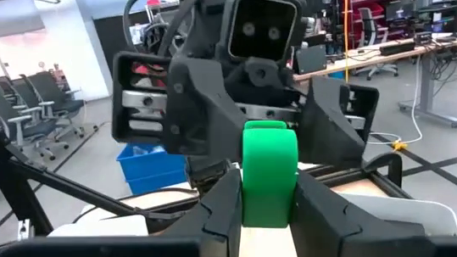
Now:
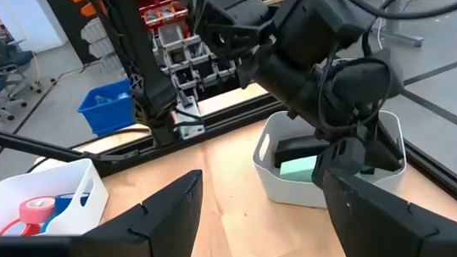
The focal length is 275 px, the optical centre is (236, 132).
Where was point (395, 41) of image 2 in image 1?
[430, 120]
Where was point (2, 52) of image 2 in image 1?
[58, 99]
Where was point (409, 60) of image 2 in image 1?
[445, 140]
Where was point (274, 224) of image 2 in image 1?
out of view
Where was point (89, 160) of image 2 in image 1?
[142, 217]
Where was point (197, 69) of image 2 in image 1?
hidden
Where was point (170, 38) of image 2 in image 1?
hidden
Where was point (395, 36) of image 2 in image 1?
[430, 115]
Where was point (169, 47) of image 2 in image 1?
hidden
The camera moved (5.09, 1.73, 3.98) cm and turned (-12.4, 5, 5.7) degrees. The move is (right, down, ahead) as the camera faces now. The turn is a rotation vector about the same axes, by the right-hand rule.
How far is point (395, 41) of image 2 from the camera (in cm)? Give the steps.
In image 1: (430, 120)
Lens distortion: small
Without the rotation = (430, 120) rotated by (12.4, -5, -5.7) degrees = (398, 43)
Parallax in x = 398 - 395 = 3 px, too small to triangulate
Depth by eye ~ 273.6 cm
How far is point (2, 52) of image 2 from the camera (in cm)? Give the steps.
In image 1: (58, 99)
Lens distortion: small
Without the rotation = (58, 99) rotated by (12.4, -5, -5.7) degrees = (6, 53)
Parallax in x = 6 - 2 = 4 px, too small to triangulate
Depth by eye ~ 395.7 cm
